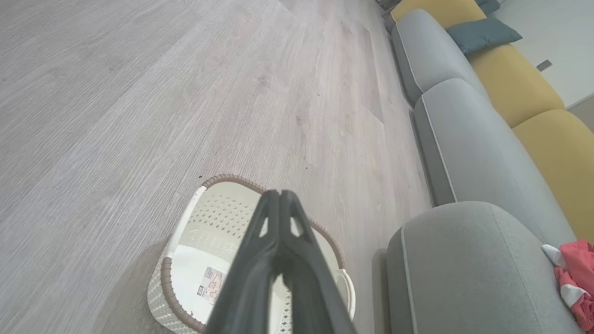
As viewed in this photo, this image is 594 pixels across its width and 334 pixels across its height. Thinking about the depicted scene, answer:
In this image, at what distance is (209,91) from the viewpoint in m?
0.778

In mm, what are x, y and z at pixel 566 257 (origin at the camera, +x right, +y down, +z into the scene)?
(581, 197, 627)

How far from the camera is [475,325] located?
1.798ft

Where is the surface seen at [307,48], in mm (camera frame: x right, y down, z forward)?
(48, -567, 1379)

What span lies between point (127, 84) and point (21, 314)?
464 mm

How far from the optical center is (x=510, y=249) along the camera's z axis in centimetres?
60.2

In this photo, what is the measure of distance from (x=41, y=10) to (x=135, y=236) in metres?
0.529

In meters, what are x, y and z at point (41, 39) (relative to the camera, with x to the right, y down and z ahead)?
(-0.506, -0.253, 0.538)

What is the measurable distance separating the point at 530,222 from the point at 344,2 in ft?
7.050

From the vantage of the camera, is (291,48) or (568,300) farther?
(291,48)

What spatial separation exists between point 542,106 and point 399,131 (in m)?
1.098

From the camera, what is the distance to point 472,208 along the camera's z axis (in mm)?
709

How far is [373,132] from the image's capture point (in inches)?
53.68

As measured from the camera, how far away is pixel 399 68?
2369mm

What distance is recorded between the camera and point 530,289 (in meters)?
0.542

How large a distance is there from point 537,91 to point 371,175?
1.629 m

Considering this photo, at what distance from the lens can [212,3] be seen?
1.024 meters

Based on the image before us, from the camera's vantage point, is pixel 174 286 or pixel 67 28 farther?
pixel 67 28

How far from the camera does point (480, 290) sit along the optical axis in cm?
57.6

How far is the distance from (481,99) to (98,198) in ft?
5.826

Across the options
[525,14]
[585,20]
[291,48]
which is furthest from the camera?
[525,14]

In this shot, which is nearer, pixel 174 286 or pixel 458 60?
pixel 174 286

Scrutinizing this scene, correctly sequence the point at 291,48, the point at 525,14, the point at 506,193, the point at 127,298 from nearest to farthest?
the point at 127,298, the point at 506,193, the point at 291,48, the point at 525,14
